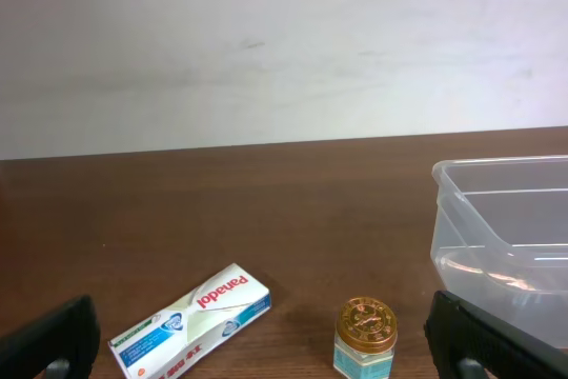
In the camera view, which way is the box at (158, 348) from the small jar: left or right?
Left

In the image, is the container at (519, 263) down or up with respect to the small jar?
Up

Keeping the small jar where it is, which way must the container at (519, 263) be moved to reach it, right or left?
Left

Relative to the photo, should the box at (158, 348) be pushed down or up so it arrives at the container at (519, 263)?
Up

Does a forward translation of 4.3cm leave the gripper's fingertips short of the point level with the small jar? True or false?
True

